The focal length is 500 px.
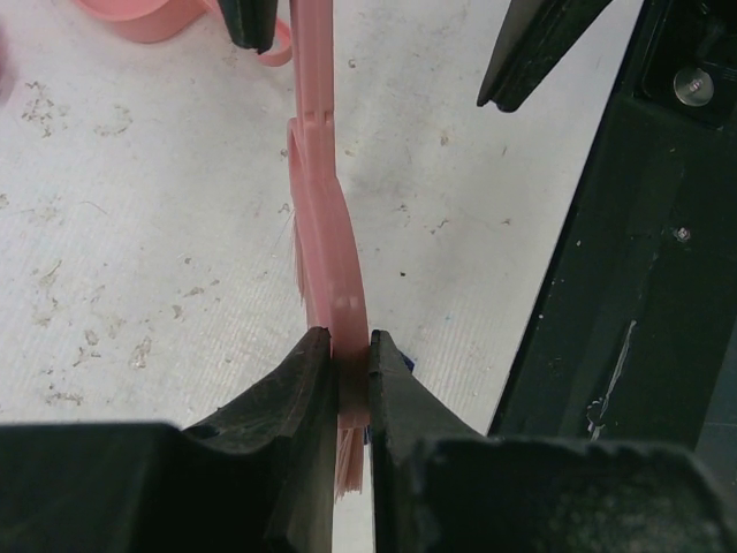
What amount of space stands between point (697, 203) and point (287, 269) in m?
0.291

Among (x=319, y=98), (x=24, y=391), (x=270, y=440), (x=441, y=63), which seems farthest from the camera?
(x=441, y=63)

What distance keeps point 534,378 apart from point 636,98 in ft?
0.702

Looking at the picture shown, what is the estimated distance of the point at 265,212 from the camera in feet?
1.076

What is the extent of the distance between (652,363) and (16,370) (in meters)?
0.414

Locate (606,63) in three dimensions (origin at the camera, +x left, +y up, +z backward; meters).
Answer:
(-0.171, 0.153, -0.358)

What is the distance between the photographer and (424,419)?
3.14 inches

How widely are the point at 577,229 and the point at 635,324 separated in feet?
0.248

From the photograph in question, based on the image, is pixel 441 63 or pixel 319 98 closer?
pixel 319 98

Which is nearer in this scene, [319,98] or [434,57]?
[319,98]

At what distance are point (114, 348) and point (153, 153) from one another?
128mm

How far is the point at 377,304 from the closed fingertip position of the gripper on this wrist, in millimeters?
179

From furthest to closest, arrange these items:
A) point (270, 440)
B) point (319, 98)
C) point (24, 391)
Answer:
point (24, 391) > point (319, 98) > point (270, 440)

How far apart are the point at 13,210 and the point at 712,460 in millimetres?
491

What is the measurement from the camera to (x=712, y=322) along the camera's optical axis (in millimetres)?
344

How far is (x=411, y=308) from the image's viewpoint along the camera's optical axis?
0.330m

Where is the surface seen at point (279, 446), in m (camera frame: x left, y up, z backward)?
(0.012, -0.022, -0.064)

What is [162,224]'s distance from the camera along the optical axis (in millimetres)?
322

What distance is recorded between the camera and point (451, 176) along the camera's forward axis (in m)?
0.340

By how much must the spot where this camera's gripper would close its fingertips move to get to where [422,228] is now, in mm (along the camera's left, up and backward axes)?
(-41, 51, -186)

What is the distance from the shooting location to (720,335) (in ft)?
1.126

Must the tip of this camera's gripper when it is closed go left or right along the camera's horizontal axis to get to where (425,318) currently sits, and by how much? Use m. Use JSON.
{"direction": "right", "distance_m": 0.043}

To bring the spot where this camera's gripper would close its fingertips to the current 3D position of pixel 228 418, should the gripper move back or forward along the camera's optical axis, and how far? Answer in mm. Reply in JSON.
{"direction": "back", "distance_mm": 69}

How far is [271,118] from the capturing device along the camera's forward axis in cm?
33.4

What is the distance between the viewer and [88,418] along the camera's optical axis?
1.007 feet

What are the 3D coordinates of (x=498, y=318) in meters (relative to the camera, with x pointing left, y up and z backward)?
(-0.087, -0.028, -0.334)
